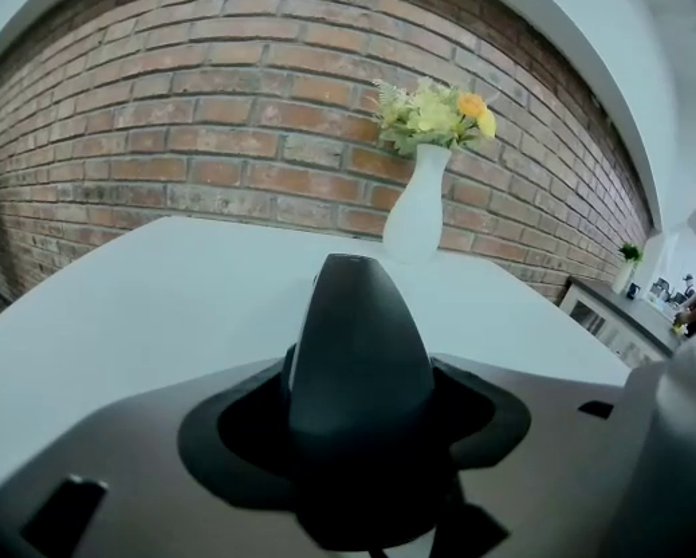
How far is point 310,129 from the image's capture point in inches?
11.91

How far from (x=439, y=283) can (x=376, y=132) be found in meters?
0.297

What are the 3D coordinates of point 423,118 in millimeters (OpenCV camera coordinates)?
(105, -224, 223)

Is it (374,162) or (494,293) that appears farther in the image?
(374,162)

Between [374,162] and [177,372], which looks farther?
[374,162]

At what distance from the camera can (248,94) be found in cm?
25.4

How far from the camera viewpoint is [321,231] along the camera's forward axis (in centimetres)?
40.0

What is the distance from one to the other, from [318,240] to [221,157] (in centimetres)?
24.4

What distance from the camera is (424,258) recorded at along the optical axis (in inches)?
13.45

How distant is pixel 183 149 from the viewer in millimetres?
279

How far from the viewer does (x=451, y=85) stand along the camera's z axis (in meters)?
0.274

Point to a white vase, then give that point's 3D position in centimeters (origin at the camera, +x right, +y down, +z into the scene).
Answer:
[416,212], at (11.0, -10.6, 30.3)

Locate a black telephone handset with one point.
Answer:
[360,358]

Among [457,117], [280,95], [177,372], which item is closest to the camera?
[177,372]

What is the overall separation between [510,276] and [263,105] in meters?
0.633

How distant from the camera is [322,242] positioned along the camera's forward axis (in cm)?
36.5

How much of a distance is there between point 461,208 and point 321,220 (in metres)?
0.321

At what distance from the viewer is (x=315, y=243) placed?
0.357m

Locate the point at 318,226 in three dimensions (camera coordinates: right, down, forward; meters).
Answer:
(-0.060, -0.106, 0.393)
